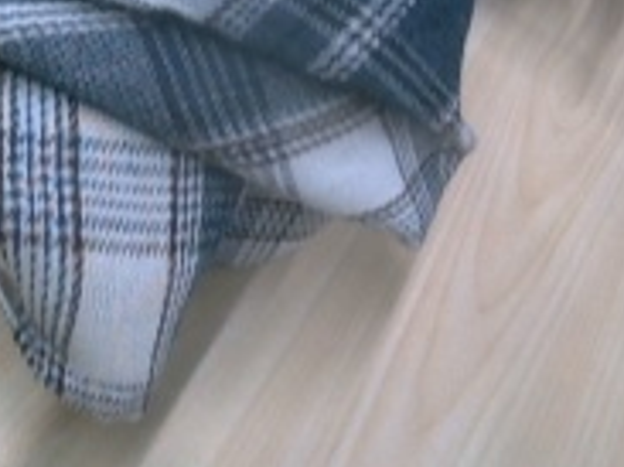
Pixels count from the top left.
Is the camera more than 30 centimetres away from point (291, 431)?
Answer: no
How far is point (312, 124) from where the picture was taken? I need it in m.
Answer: around 0.125 metres
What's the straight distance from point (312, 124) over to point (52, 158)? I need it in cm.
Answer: around 4.3 centimetres
